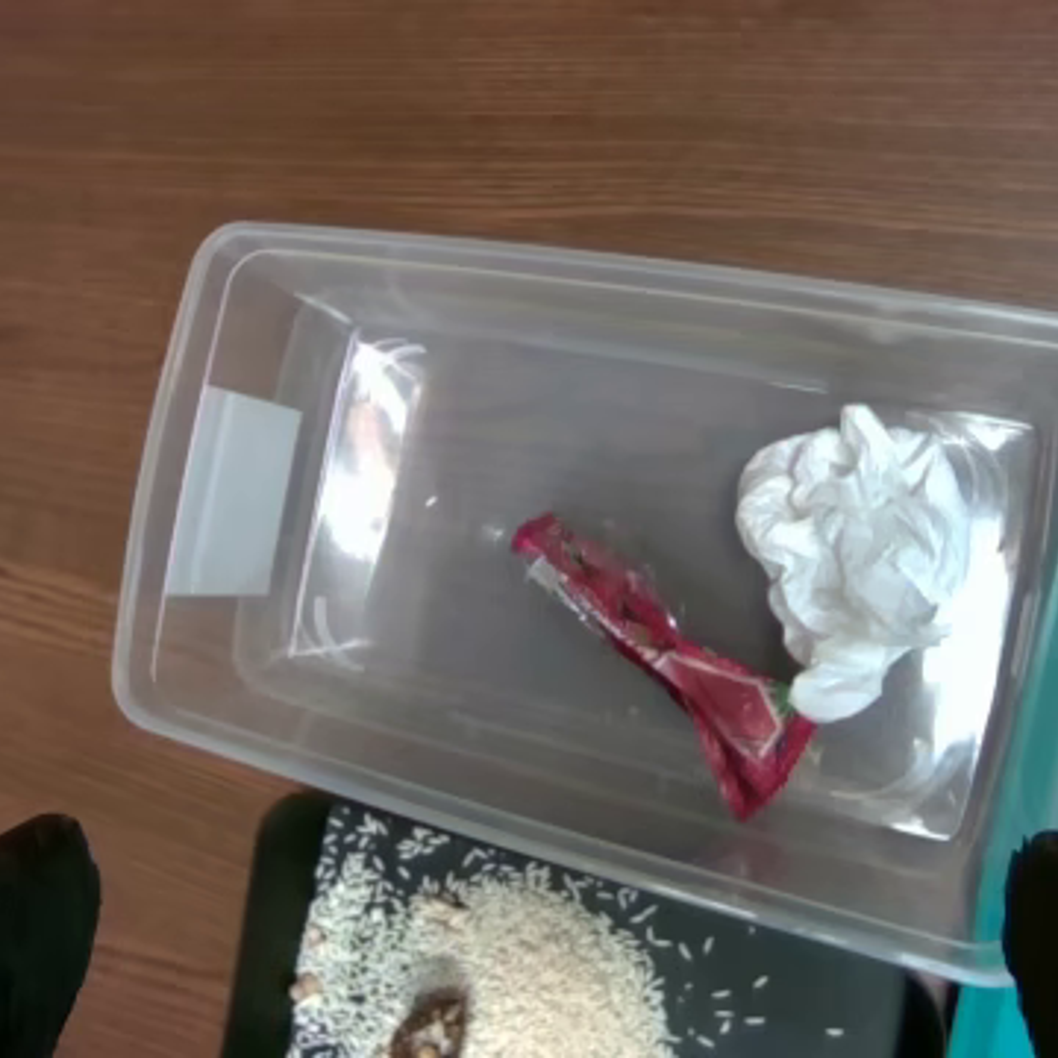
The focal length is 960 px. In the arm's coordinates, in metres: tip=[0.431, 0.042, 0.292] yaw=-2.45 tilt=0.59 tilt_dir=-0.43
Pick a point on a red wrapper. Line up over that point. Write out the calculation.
Red wrapper: at (750, 733)
Going straight down, the gripper lands at: (751, 675)
Error right in the image ≈ 0.000 m
Error up in the image ≈ -0.022 m
Image right, in the arm's axes = (cos(yaw), sin(yaw)) = (cos(-2.45), sin(-2.45)) = (-0.770, -0.638)
Image up, in the arm's axes = (-sin(yaw), cos(yaw)) = (0.638, -0.770)
Move = error right * image right + error up * image up = 0.000 * (-0.770, -0.638) + (-0.022) * (0.638, -0.770) = (-0.014, 0.017) m
New position = tip + move = (0.431, 0.042) + (-0.014, 0.017) = (0.417, 0.059) m
Distance to move = sqrt((-0.014)^2 + 0.017^2) = 0.022 m
Already lined up (within 0.02 m)? 0.022 >= 0.02, so no
